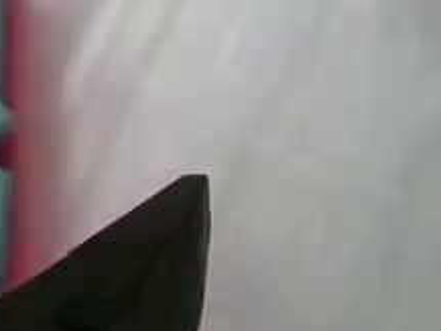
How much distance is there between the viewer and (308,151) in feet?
1.037

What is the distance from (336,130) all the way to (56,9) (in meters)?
0.147

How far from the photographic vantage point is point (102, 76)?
310mm

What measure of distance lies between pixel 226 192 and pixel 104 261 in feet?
0.766

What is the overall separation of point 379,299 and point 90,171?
14.6cm

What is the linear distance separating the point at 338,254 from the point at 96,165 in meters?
0.119

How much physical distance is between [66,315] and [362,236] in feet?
0.860

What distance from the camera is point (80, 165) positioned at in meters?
0.304

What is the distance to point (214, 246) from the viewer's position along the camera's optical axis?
306mm

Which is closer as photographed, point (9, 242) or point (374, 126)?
point (9, 242)

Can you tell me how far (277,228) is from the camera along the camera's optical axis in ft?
1.017

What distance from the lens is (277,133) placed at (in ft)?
1.036

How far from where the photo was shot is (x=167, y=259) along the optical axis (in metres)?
0.082

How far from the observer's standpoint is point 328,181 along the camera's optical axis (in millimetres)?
315

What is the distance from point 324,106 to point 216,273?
0.310 ft

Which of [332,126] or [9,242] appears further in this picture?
[332,126]

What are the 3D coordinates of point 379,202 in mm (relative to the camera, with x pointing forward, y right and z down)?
(317, 77, 17)

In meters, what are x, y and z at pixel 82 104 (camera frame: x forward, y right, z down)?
(0.307, -0.064, -0.029)

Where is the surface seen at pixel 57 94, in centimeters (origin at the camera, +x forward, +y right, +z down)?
(30.7, -7.5, -3.3)

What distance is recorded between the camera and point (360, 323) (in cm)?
30.9
